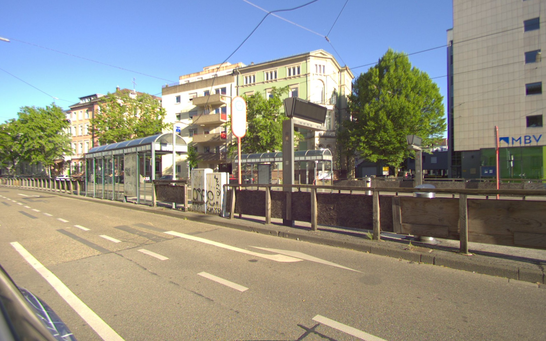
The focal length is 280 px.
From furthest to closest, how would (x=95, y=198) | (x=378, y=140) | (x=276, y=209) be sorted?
(x=378, y=140) → (x=95, y=198) → (x=276, y=209)

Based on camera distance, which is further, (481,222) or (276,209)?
(276,209)

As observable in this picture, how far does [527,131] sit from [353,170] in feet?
63.9

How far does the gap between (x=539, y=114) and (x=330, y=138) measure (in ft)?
69.0

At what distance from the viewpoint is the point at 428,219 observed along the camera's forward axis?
498cm

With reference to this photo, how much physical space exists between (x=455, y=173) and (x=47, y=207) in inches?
2036

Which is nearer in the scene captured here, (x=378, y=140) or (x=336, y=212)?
(x=336, y=212)

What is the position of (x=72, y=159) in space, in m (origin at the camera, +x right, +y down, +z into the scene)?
(-41.82, -2.02, 60.52)

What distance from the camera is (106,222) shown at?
28.4 feet

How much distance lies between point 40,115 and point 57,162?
13.7 m

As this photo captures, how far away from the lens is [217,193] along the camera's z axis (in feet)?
28.9

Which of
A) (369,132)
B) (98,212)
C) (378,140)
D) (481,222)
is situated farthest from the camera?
(369,132)

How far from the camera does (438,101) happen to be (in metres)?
31.4

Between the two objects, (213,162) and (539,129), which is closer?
(539,129)

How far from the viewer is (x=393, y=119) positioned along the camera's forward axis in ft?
99.9

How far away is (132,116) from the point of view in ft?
153

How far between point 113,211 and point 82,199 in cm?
627

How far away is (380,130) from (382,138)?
198 centimetres

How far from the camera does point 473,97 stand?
32.6 m

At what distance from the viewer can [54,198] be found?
17.9 m

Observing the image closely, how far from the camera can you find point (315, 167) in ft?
66.9

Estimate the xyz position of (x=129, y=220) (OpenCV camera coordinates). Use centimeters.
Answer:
(-445, 158, 905)

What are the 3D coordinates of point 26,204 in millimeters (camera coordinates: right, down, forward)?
(-12385, 1747, 14480)
